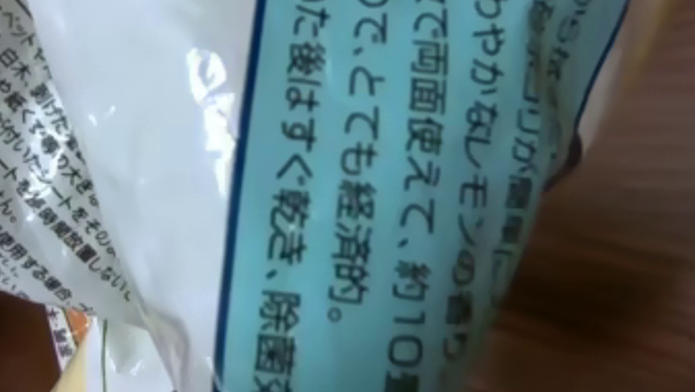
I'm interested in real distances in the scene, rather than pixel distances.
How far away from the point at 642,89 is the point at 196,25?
0.261 metres

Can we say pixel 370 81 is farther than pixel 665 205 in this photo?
No

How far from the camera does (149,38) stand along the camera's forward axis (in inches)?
2.54

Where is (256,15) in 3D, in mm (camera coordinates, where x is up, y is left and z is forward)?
(17, 9, 62)

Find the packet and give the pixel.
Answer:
(417, 135)

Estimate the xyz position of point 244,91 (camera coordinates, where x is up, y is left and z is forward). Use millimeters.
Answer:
(10, 10, 61)

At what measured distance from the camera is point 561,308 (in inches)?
11.27

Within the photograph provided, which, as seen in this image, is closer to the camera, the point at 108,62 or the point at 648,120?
the point at 108,62

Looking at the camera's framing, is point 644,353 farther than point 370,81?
Yes

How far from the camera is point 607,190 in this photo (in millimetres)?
284

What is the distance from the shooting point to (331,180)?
0.199 feet

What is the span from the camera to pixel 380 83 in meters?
0.062

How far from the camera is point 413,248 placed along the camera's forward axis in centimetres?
6.1

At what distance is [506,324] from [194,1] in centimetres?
25.7

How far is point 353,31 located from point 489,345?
25.5 centimetres

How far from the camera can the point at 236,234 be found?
0.199ft

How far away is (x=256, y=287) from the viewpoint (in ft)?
0.197
